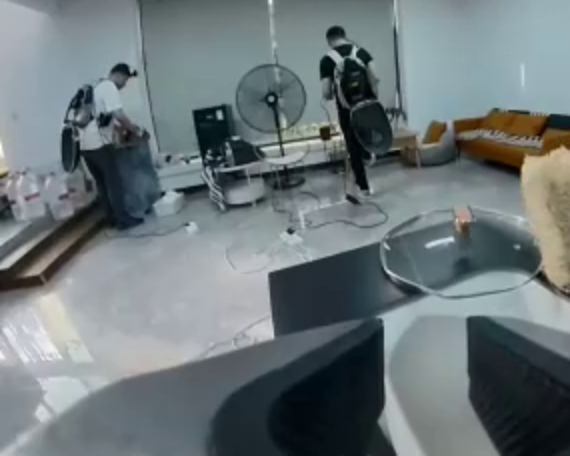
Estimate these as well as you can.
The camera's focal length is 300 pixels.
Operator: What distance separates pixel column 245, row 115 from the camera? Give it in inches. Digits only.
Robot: 130
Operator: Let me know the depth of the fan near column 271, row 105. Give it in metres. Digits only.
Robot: 3.25
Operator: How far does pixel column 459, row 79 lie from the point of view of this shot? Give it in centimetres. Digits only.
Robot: 324
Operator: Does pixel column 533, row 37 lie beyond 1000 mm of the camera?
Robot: yes
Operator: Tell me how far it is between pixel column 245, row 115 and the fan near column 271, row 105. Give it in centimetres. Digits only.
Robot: 30
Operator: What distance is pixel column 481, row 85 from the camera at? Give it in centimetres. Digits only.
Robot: 297
